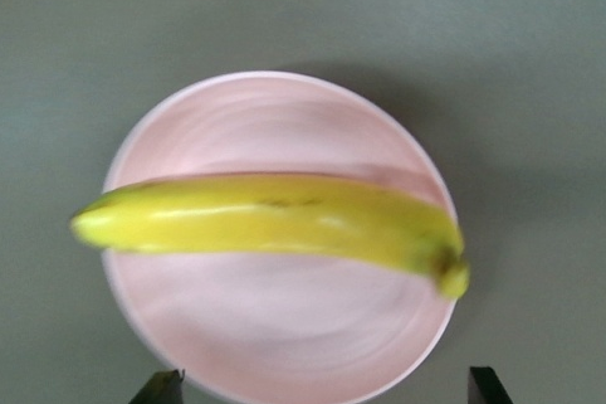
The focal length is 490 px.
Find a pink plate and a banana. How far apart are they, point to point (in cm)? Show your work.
Pink plate: pixel (274, 332), depth ≈ 29.9 cm
Banana: pixel (372, 223), depth ≈ 20.9 cm
Difference across the image ≈ 9.2 cm
Depth difference = 29.9 − 20.9 = 9.0 cm
Straight-line distance = √(difference across the image² + depth difference²) = √(9.2² + 9.0²) = 12.9 cm
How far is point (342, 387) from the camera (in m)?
0.292
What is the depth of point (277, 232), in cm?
20.6
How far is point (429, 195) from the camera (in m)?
0.256
